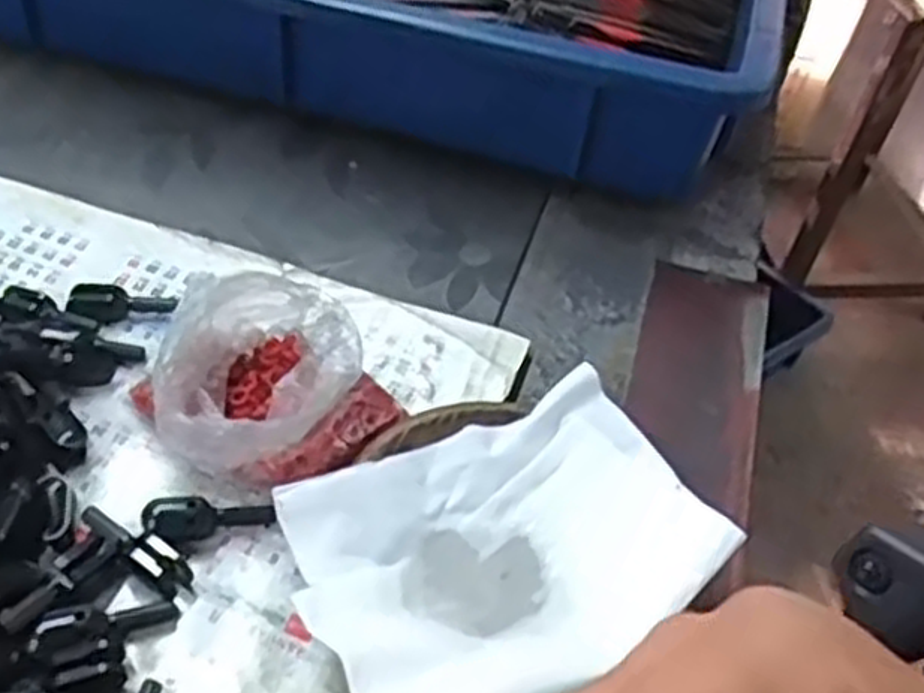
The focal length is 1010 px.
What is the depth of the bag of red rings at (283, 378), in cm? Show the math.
Endpoints: (135, 409), (402, 409)
True size ≈ 9.5 cm
Size in pixels = 402 - 135 = 267 px
Depth = focal length · true size / size in pixels = 1010 · 9.5 / 267 = 35.9 cm
